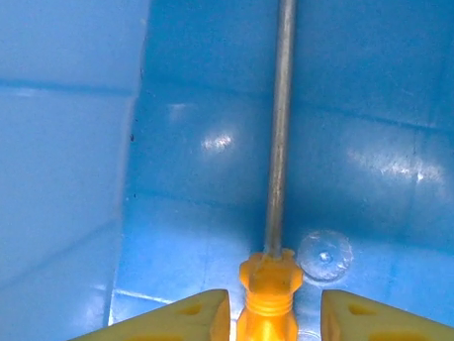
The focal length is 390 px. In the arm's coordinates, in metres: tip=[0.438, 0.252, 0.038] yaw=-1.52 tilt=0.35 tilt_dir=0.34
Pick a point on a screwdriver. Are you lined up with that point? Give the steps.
Screwdriver: at (268, 336)
Where the gripper would land: (278, 295)
Error right in the picture ≈ -0.003 m
Error up in the picture ≈ -0.012 m
Picture right, in the arm's axes = (cos(yaw), sin(yaw)) = (cos(-1.52), sin(-1.52)) = (0.051, -0.999)
Picture up, in the arm's axes = (-sin(yaw), cos(yaw)) = (0.999, 0.051)
Move = error right × picture right + error up × picture up = -0.003 × (0.051, -0.999) + (-0.012) × (0.999, 0.051) = (-0.012, 0.002) m
Goal = tip + move = (0.438, 0.252) + (-0.012, 0.002) = (0.426, 0.254) m
Distance to move = √((-0.012)² + 0.002²) = 0.012 m
Lined up (within 0.02 m)? 0.012 < 0.02, so yes
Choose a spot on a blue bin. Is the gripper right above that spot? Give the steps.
Blue bin: at (402, 118)
Where the gripper would land: (278, 295)
Error right in the picture ≈ 0.033 m
Error up in the picture ≈ 0.045 m
Picture right, in the arm's axes = (cos(yaw), sin(yaw)) = (cos(-1.52), sin(-1.52)) = (0.051, -0.999)
Picture up, in the arm's axes = (-sin(yaw), cos(yaw)) = (0.999, 0.051)
Move = error right × picture right + error up × picture up = 0.033 × (0.051, -0.999) + 0.045 × (0.999, 0.051) = (0.047, -0.031) m
Goal = tip + move = (0.438, 0.252) + (0.047, -0.031) = (0.485, 0.221) m
Distance to move = √(0.047² + (-0.031)²) = 0.056 m
Lined up (within 0.02 m)? 0.056 ≥ 0.02, so no
